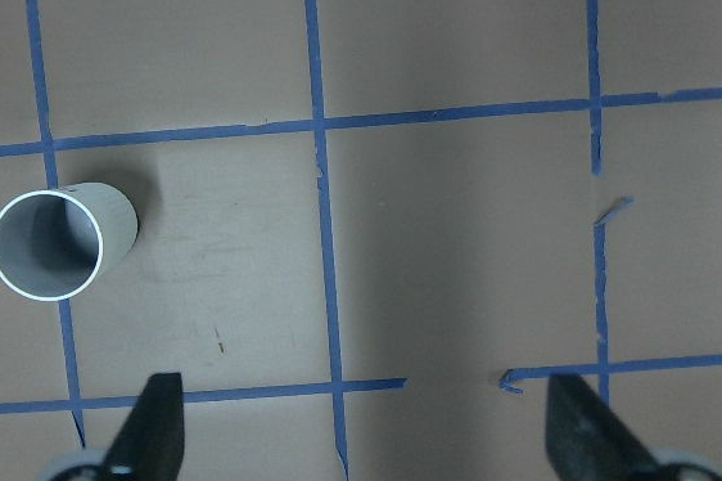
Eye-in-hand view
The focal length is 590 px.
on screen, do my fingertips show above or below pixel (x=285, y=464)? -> above
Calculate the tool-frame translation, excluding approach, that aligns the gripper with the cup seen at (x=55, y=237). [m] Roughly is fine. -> left: 0.24, then down: 0.04
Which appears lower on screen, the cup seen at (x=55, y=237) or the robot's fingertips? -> the robot's fingertips
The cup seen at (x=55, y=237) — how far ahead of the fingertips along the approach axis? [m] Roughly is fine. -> 0.36
